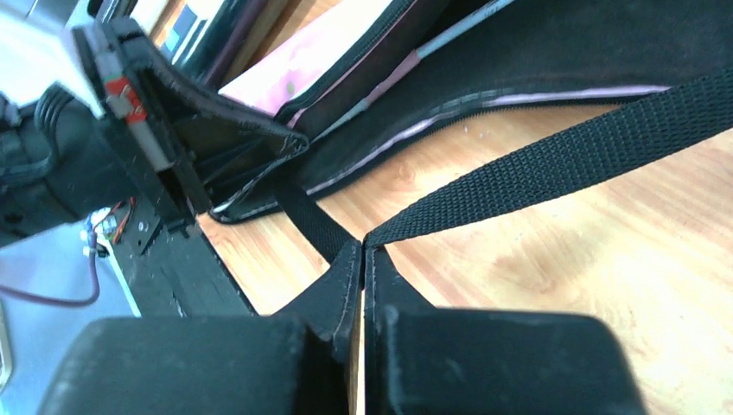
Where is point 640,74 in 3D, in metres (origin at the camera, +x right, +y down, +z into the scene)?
(0.137, -0.064, 0.181)

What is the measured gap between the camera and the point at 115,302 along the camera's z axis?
417 millimetres

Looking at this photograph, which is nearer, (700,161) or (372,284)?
(372,284)

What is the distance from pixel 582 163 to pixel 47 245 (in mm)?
676

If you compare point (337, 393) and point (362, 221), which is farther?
point (362, 221)

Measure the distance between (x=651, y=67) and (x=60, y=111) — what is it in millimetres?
280

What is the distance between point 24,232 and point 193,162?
0.269 feet

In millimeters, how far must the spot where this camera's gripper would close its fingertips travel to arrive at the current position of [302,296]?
60

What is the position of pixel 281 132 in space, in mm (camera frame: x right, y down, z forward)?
(-52, -46, 237)

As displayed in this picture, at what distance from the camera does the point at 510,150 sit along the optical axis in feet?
0.711

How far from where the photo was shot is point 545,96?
20.3cm

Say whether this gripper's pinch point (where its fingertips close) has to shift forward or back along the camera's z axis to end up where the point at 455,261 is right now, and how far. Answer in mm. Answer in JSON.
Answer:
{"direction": "forward", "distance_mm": 76}

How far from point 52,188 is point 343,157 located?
0.164m

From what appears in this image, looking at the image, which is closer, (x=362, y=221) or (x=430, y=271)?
(x=430, y=271)

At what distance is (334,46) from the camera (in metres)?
0.247

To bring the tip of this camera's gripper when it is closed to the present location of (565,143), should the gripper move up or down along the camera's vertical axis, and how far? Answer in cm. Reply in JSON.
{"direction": "up", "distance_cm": 4.0}

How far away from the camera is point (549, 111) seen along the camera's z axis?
0.209 meters

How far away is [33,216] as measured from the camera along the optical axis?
17.1cm

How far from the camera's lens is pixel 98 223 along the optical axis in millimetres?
458

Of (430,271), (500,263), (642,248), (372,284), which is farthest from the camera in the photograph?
(430,271)

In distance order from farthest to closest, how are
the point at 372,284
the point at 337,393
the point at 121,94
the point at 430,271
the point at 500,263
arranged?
1. the point at 430,271
2. the point at 500,263
3. the point at 121,94
4. the point at 372,284
5. the point at 337,393

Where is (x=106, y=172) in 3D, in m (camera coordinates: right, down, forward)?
(-0.122, -0.016, 0.176)

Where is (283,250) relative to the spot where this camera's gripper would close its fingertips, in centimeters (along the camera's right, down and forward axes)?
(-5.8, 1.8, 15.0)

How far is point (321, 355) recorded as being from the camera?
44 mm

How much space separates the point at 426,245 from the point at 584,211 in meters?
0.090

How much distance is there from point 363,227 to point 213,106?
0.407 feet

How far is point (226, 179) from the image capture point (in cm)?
23.4
